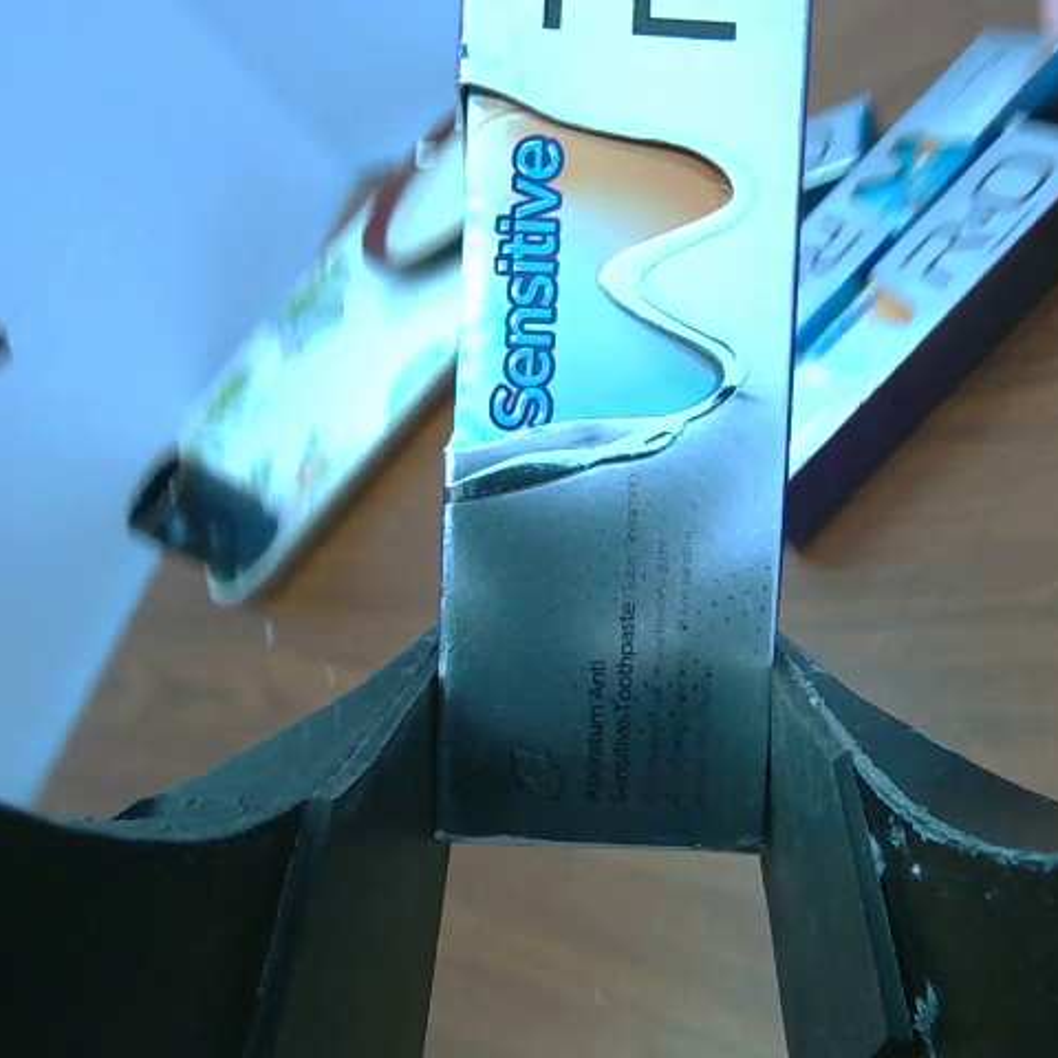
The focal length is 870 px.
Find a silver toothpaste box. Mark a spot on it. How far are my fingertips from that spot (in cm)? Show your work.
Where the fingertips would meet: pixel (604, 647), depth ≈ 14.9 cm
Silver toothpaste box: pixel (618, 472), depth ≈ 12.0 cm
Ahead = object depth - fingertip depth = 12.0 - 14.9 = -2.9 cm
Right of the fingertips ≈ 0.2 cm
Down from the fingertips ≈ -2.8 cm
Total distance = √(ahead² + right² + down²) = √((-2.9)² + 0.2² + (-2.8)²) = 4.0 cm
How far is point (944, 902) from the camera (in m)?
0.06
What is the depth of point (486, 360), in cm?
12.0
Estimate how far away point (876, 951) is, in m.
0.08
